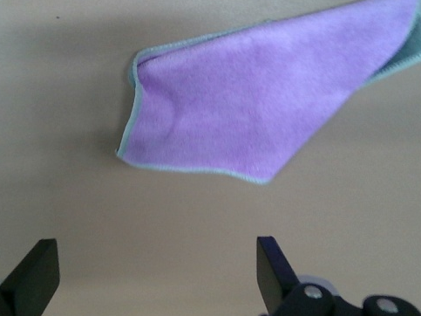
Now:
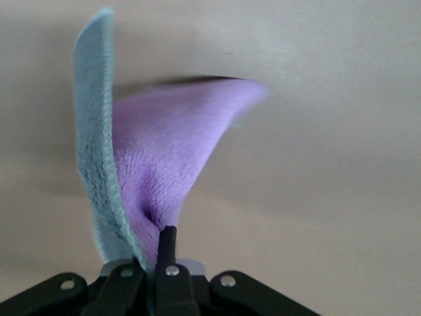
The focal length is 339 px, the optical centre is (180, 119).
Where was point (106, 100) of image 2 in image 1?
moved
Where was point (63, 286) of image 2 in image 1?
on the gripper
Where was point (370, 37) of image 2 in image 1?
out of view
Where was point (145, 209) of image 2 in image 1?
moved
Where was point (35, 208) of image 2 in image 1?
out of view
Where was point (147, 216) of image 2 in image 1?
moved
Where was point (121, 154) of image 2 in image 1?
moved
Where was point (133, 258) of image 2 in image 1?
on the gripper
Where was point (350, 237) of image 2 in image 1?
[256, 196]
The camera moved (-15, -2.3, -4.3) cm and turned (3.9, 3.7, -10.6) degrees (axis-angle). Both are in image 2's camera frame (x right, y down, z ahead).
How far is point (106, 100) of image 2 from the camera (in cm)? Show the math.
Same point in image 1: it moved, so can't triangulate
Depth by eye ~ 15.4 cm
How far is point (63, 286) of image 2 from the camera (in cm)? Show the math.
Same point in image 1: it moves with the camera, so can't triangulate
Depth by eye ~ 10.6 cm
